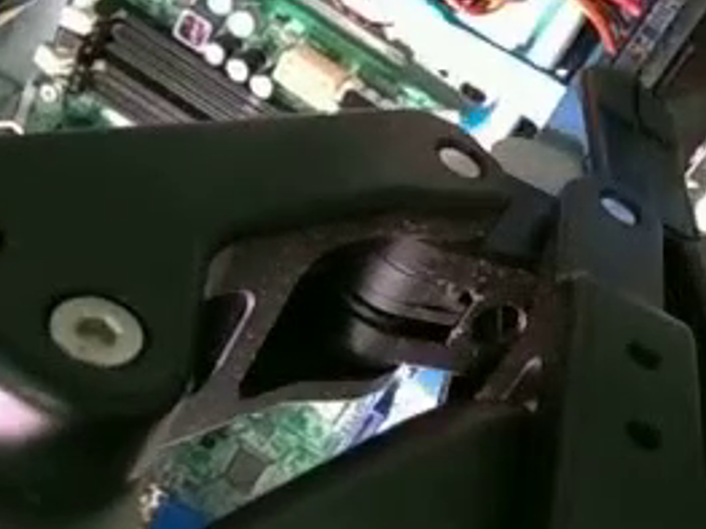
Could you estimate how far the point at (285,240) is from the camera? 9.6cm.
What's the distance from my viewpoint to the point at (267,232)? That's 9.3cm.
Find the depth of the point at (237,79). The point at (237,79) sits about 34.7cm away.
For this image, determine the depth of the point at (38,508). It's about 7.7cm away.
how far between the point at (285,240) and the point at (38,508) Around 3.1cm, point to point.
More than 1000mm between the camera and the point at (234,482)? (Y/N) N
